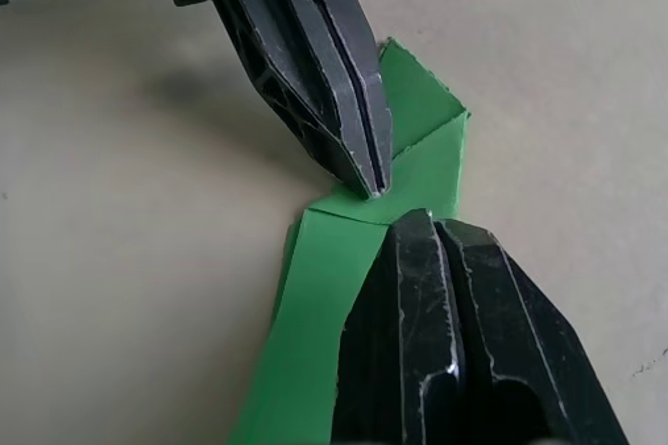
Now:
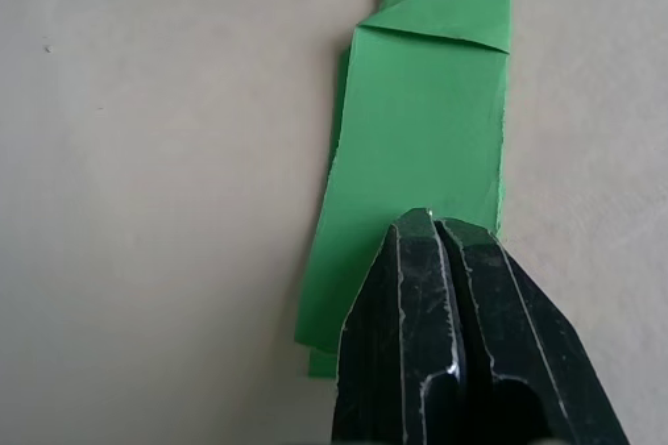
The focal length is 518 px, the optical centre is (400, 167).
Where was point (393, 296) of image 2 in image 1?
on the gripper
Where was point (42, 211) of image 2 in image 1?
out of view
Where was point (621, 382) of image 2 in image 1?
out of view
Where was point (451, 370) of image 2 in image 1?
on the gripper
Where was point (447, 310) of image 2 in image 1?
on the gripper
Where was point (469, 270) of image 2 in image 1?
on the gripper
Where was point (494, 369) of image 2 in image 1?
on the gripper
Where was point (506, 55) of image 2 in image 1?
hidden
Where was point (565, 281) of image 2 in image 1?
out of view
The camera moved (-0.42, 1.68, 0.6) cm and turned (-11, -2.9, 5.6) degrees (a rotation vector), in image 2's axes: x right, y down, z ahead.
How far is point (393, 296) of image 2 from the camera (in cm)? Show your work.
Match in image 1: it moves with the camera, so can't triangulate
Depth by eye ≈ 6.7 cm
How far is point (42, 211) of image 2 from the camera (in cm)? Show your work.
Match in image 1: out of view, so can't triangulate
Depth by eye ≈ 11.2 cm
